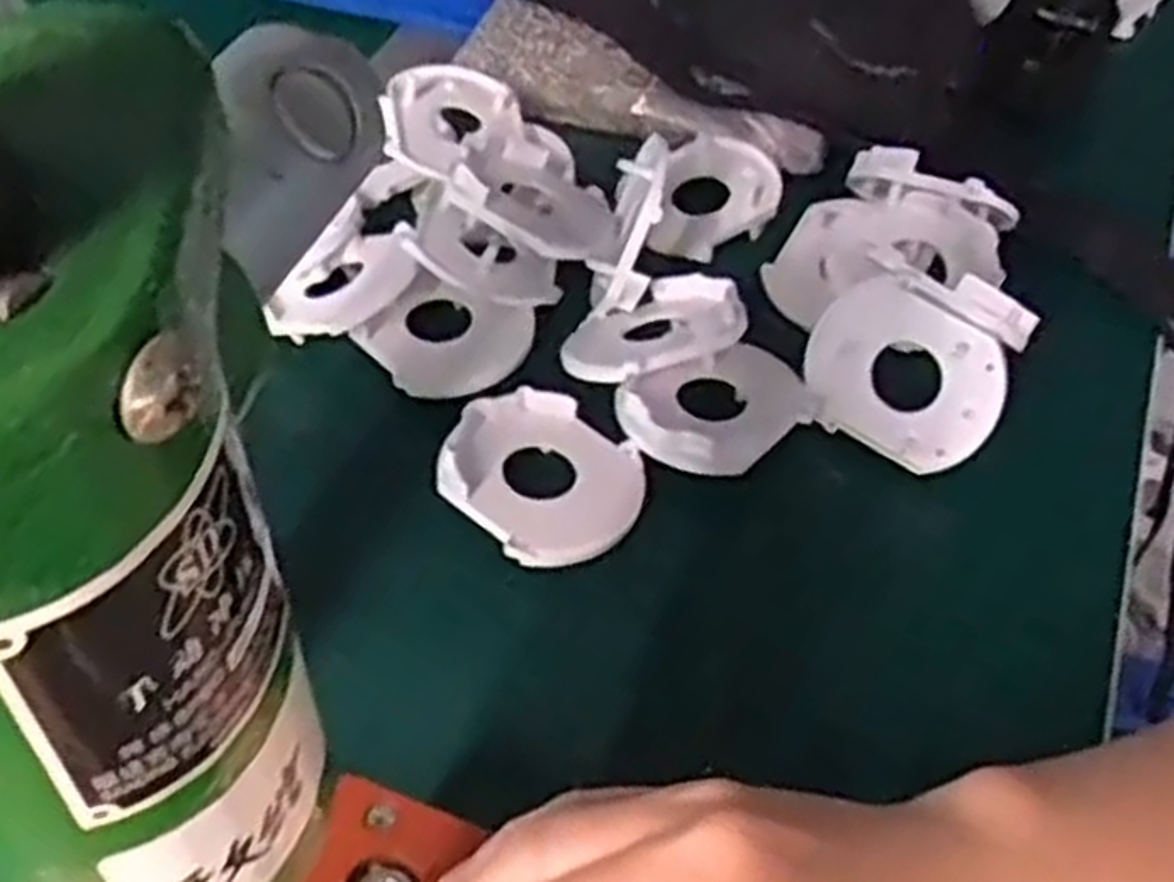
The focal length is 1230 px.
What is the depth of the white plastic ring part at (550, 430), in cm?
41.8
